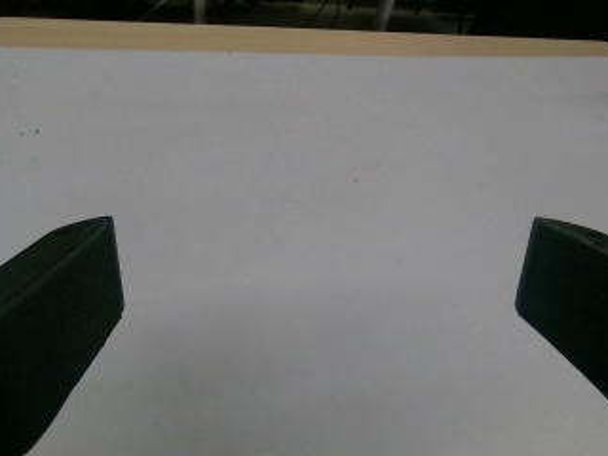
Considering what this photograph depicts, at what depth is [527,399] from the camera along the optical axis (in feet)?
0.627

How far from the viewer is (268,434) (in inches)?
6.32

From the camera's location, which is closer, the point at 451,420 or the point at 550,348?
the point at 451,420

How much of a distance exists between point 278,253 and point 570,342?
0.496ft

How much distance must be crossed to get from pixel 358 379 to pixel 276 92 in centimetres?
22.8

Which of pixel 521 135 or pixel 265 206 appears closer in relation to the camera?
pixel 265 206

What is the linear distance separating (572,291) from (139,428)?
0.488 feet

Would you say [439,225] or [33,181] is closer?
[33,181]

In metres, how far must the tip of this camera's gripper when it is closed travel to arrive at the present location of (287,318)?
0.094

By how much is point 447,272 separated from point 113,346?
0.571ft

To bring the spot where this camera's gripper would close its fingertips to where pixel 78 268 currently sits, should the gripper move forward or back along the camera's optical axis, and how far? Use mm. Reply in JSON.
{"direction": "back", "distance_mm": 37}

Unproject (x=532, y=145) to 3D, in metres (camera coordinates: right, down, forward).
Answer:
(0.187, -0.068, 0.341)

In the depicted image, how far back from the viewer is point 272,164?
0.266m

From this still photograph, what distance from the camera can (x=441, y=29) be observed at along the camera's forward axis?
2.254m

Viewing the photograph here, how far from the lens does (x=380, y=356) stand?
192mm

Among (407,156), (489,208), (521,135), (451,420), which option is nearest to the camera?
(451,420)

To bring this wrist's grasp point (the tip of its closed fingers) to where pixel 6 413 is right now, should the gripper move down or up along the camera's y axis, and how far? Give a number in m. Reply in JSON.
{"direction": "down", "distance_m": 0.025}

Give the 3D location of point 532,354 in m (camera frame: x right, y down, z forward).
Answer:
(0.114, 0.063, 0.208)

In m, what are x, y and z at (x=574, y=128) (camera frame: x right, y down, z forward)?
(0.242, -0.089, 0.373)

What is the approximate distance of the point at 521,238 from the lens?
264 millimetres

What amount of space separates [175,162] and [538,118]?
1.048 ft

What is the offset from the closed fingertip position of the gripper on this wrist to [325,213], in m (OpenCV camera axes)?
(0.006, -0.011, 0.134)

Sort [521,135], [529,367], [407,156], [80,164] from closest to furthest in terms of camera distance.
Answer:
[529,367] → [80,164] → [407,156] → [521,135]

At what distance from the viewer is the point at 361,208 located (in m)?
0.255

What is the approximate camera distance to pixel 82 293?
75mm

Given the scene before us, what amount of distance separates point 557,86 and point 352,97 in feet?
0.790

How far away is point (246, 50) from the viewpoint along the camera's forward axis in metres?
0.399
